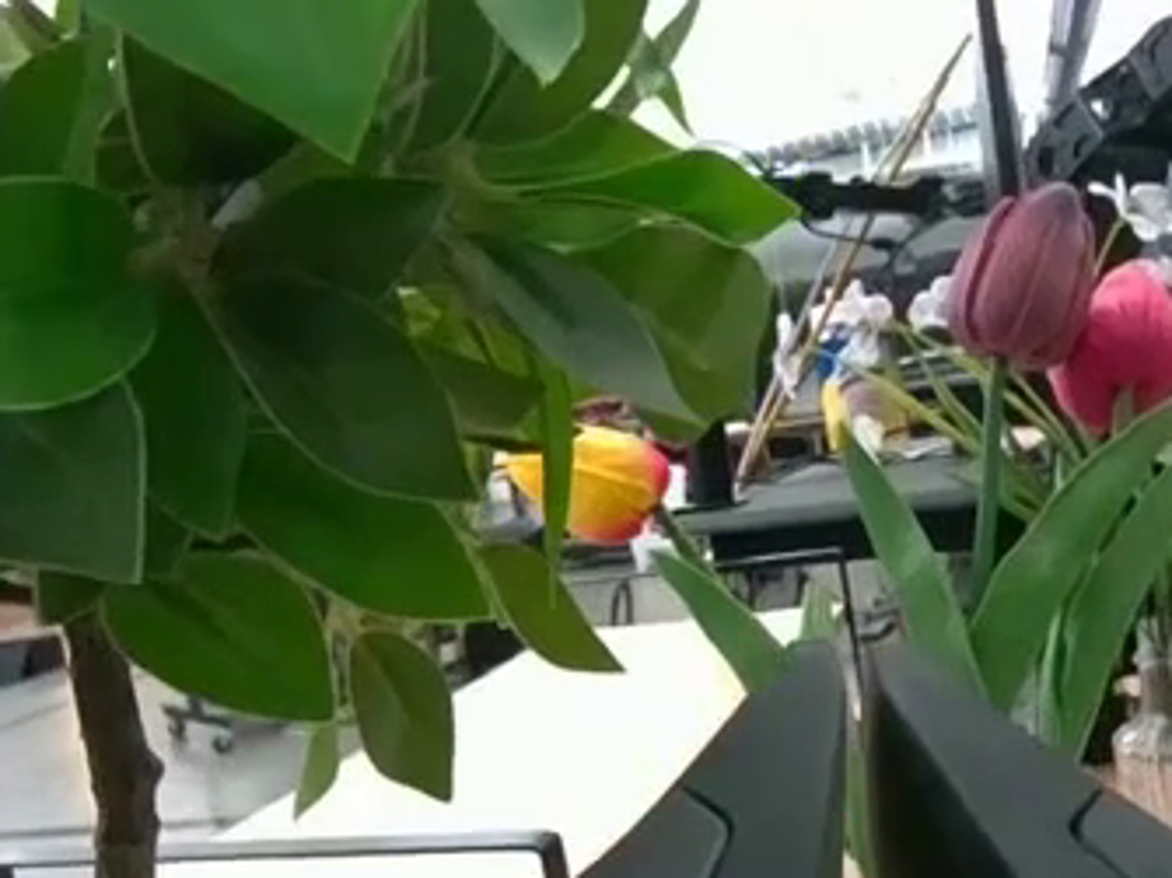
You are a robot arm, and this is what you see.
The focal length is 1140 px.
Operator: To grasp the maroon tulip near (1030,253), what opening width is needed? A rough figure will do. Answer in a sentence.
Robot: I'd put it at 3 cm.
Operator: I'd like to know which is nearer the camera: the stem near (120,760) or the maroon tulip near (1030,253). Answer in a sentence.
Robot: The closer one is the stem.
